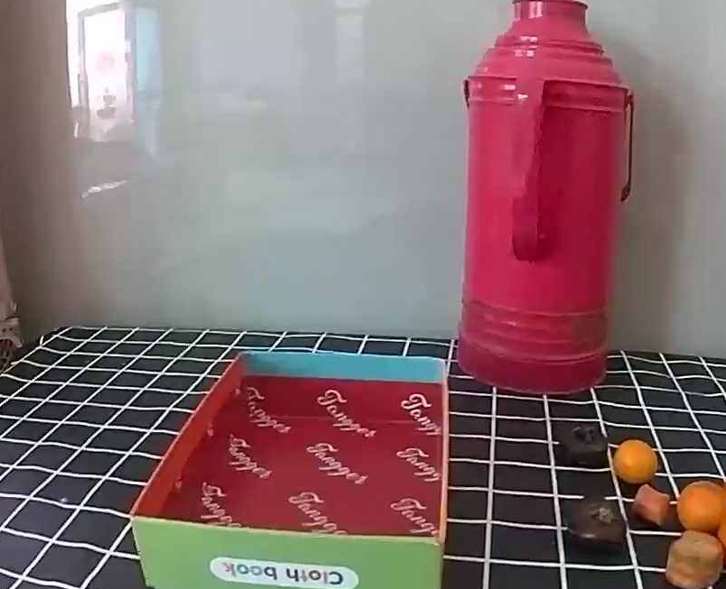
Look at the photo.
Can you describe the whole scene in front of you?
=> I see a surface covered with a black cloth that has a white grid pattern, in front of a pale, shiny wall. An empty open box sits near the front, and a tall vacuum flask with a handle stands behind it to the right. Several small items, some of which look like fruit, are grouped at the lower right.
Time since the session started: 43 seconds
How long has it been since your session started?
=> It has been 43 seconds since the session started.
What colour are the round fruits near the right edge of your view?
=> The round fruits are orange.
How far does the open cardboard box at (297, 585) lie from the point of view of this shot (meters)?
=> 0.312
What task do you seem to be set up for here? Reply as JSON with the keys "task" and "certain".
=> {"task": "possibly moving the small loose items on the right into the empty open box", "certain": false}
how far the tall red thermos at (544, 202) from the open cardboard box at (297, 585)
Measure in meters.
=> 0.365
